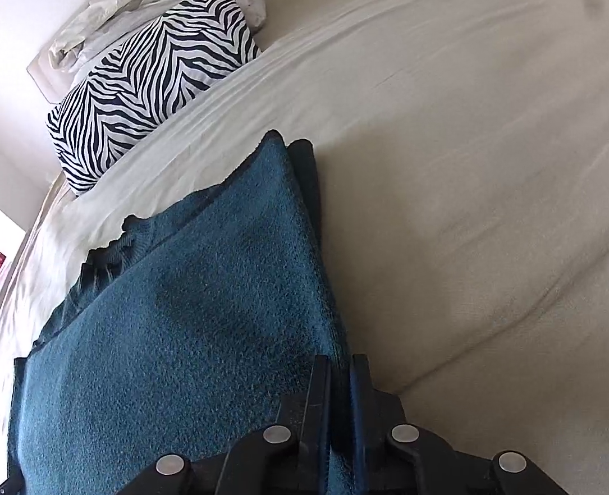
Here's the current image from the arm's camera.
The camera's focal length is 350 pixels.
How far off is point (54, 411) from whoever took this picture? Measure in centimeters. 21.4 centimeters
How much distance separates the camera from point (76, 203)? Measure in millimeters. 698 millimeters
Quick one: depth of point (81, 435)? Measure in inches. 7.2 inches
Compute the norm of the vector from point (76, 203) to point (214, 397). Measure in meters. 0.766 meters
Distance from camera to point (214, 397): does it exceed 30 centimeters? Nope
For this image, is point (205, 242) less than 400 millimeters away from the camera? Yep
